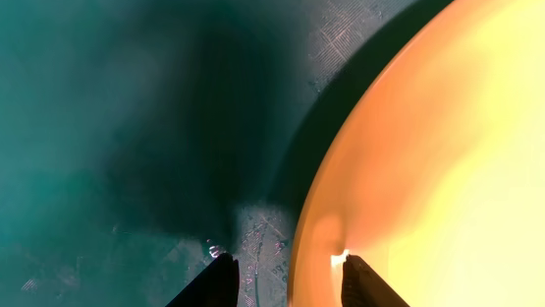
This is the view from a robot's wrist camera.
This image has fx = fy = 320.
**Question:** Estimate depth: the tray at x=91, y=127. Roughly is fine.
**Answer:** 93 mm

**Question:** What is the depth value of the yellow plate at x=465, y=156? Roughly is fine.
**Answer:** 93 mm

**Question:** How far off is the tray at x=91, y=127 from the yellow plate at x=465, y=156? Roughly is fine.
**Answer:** 110 mm

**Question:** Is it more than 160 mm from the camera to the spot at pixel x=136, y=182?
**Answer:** no

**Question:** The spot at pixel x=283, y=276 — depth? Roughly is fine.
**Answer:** 109 mm

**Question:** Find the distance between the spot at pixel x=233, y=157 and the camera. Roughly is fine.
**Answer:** 96 mm

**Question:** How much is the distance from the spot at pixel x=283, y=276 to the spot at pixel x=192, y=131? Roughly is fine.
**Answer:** 57 mm

